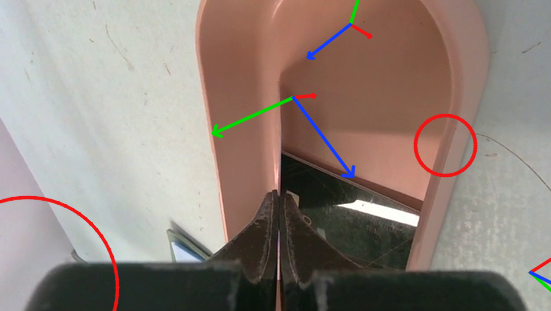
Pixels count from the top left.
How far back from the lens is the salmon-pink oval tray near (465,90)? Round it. 10 cm
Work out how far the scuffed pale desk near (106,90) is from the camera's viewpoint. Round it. 31 cm
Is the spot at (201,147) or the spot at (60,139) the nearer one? The spot at (201,147)
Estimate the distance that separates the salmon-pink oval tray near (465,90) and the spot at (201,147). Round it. 18 cm
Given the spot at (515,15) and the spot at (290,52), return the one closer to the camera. The spot at (515,15)
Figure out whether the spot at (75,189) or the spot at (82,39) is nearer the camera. The spot at (82,39)
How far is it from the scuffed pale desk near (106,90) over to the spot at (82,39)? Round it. 5 cm
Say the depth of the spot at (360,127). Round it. 15 cm
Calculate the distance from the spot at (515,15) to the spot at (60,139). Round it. 53 cm
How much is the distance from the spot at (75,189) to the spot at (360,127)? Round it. 54 cm
